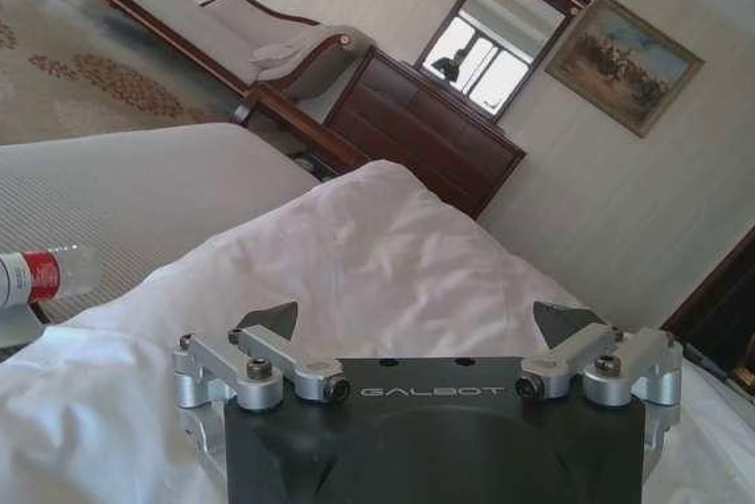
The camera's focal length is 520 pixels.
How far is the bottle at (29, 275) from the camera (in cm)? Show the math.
Actual size ≈ 5.7 cm
Edge pixels: (25, 253), (34, 301)
Size in the image = √((34 - 25)² + (301 - 253)²) = 49 px
Depth = focal length × actual size / size in the image = 520 × 5.7 / 49 = 60.5 cm
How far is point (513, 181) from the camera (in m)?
3.651
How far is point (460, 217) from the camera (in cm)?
164.6
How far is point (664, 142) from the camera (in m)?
3.454
